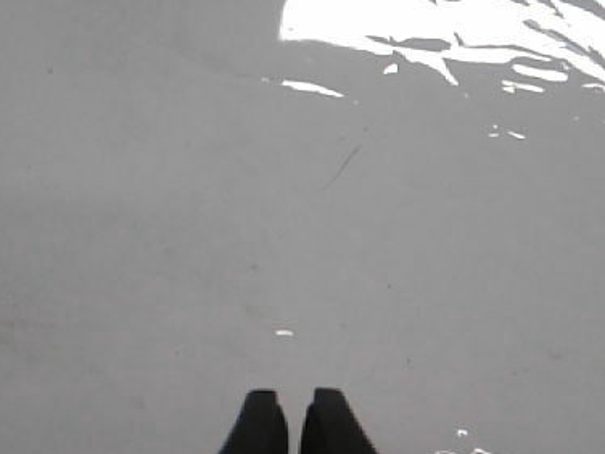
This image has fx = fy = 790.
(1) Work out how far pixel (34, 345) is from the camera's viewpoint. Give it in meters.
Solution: approximately 0.220 meters
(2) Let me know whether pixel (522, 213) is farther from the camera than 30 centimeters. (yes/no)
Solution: no
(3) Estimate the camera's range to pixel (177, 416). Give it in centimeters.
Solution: approximately 22.0 centimeters
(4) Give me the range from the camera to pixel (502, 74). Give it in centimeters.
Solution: approximately 24.1 centimeters
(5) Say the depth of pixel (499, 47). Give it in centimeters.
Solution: approximately 24.1 centimeters
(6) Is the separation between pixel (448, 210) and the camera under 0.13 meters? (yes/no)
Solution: no
